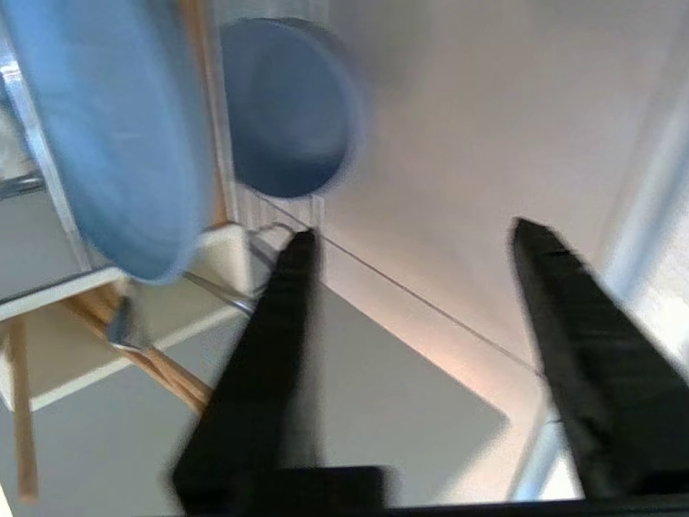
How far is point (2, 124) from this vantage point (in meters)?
0.299

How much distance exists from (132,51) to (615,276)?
29.9 centimetres

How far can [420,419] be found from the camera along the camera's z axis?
0.336 metres

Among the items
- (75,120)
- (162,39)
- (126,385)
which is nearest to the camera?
(162,39)

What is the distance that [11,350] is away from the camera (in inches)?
9.61

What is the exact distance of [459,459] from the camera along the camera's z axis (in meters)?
0.310

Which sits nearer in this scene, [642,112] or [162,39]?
[162,39]

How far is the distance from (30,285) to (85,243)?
0.034 m

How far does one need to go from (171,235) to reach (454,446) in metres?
0.230

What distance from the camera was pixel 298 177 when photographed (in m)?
0.314

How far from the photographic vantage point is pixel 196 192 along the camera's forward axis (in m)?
0.202

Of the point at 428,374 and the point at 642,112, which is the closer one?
the point at 642,112

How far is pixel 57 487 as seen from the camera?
0.978 feet

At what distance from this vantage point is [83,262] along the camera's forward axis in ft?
0.906

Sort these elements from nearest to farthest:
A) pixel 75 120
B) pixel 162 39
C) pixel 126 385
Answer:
pixel 162 39 → pixel 75 120 → pixel 126 385

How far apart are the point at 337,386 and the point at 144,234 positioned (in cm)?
19.1

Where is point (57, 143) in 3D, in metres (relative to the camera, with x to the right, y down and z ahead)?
(-0.154, -0.062, 0.265)

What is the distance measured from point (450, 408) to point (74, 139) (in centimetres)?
29.5

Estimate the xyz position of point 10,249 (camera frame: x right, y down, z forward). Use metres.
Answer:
(-0.191, -0.005, 0.284)

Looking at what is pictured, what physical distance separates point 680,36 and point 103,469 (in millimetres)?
417

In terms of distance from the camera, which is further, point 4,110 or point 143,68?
point 4,110

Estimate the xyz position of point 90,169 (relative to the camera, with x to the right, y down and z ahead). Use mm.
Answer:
(-133, -47, 258)

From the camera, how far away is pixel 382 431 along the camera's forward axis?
32.9 centimetres
